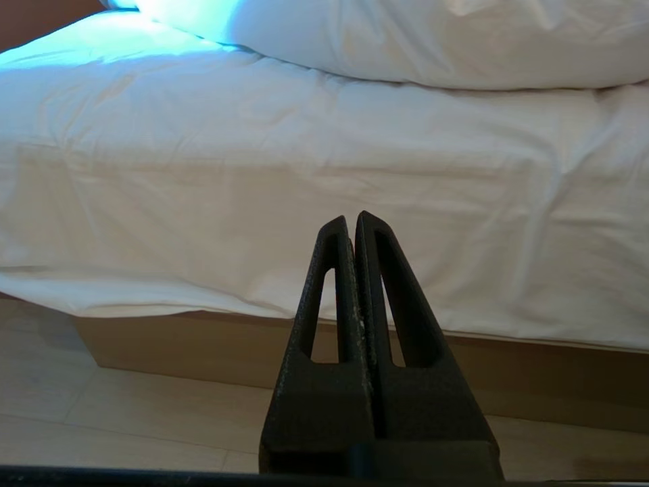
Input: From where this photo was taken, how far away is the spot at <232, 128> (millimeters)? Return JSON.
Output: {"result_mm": 514}
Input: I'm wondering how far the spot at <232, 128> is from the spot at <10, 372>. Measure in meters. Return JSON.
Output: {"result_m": 0.813}
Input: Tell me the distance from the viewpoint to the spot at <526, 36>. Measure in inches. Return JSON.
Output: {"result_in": 17.0}
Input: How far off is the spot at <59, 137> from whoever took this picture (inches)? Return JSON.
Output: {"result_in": 21.3}
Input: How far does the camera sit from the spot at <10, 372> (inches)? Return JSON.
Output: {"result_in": 36.4}
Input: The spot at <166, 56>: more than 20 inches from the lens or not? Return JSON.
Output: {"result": true}
